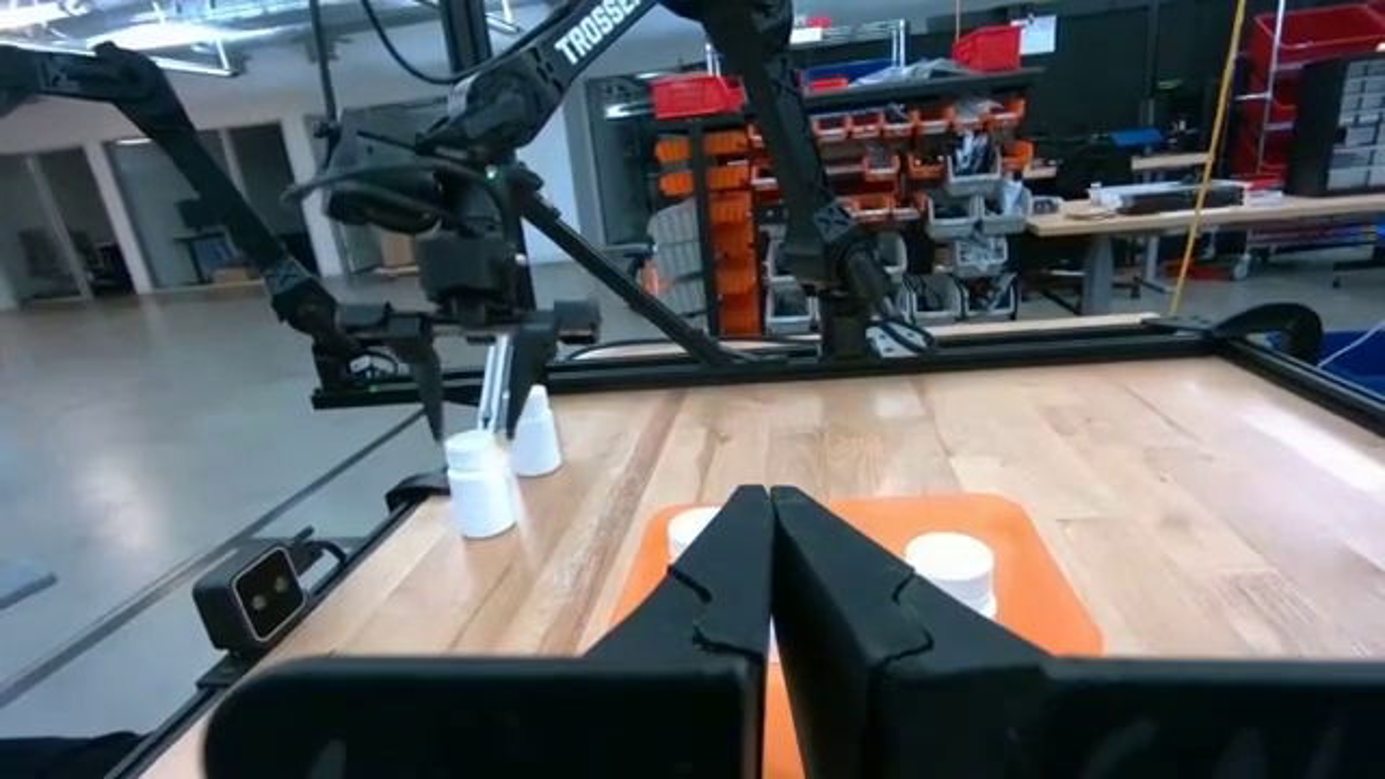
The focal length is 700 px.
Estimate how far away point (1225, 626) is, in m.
0.341
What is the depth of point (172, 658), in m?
1.680
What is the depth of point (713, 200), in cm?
251.8
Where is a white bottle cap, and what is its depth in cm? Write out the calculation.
Position in the image: (948, 559)
Opposite edges: (918, 538), (993, 585)
Size in pixels = √((993 - 918)² + (585 - 538)²) = 89 px
Actual size ≈ 3.7 cm
Distance = focal length · actual size / size in pixels = 700 · 3.7 / 89 = 29.1 cm
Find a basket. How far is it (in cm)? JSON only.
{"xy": [987, 46], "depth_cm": 227.4}
